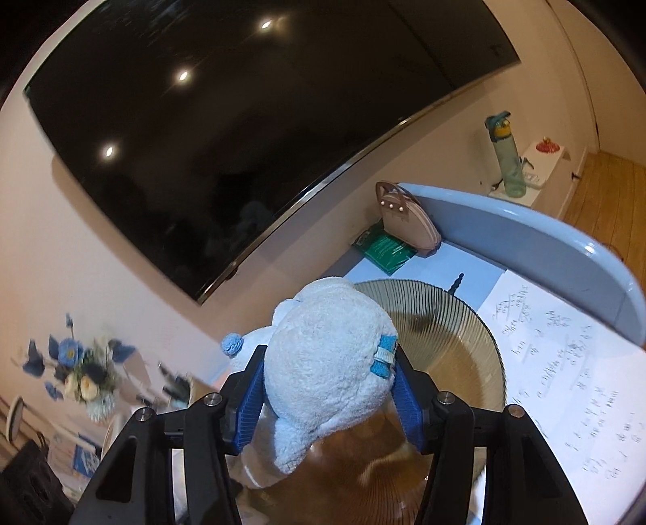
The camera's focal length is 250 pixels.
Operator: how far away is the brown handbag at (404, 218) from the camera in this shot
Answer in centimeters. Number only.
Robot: 33
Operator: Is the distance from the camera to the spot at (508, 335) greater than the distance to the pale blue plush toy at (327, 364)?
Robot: yes
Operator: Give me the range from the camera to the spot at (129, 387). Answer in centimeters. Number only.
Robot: 42
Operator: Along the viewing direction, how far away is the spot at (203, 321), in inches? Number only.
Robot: 17
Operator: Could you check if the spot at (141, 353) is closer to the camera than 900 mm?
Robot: yes
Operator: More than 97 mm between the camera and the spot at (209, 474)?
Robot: no
